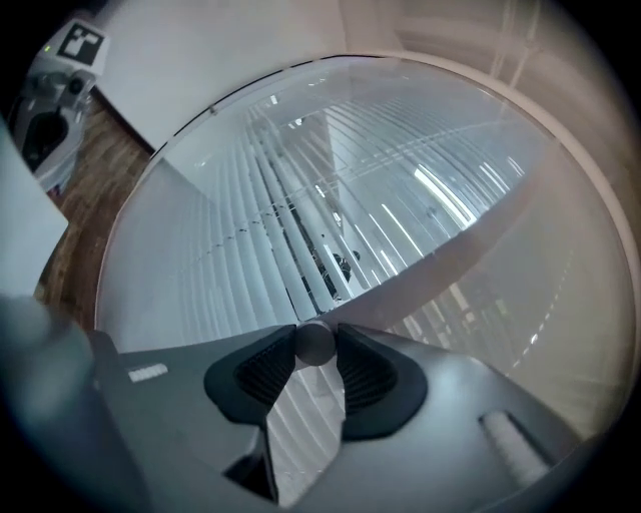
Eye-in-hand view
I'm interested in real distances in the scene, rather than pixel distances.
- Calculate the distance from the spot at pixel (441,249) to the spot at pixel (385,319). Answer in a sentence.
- In the real scene, the spot at pixel (441,249) and the spot at pixel (385,319) are separated by 74 millimetres, point to point.
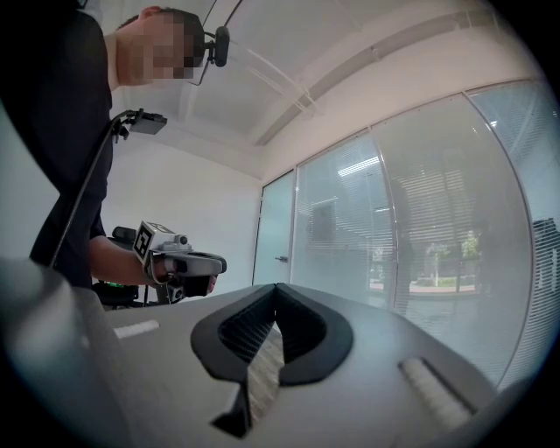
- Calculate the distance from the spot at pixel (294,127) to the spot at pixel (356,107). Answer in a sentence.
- In the real scene, the spot at pixel (294,127) and the spot at pixel (356,107) are separated by 1068 millimetres, point to point.
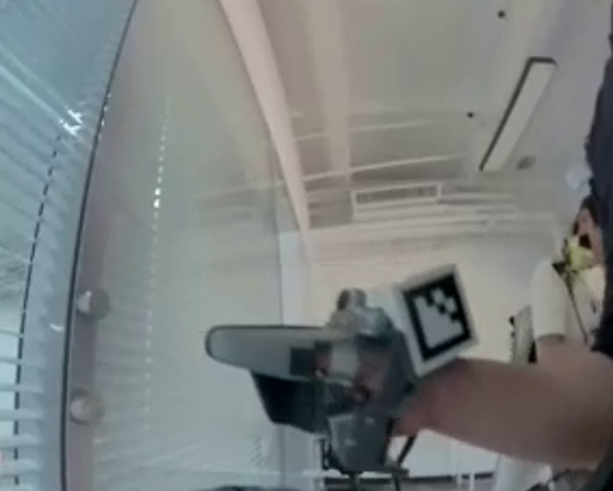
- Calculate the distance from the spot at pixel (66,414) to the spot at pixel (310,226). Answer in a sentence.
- In the real scene, the spot at pixel (66,414) and the spot at pixel (310,226) are separated by 3365 millimetres, point to point.
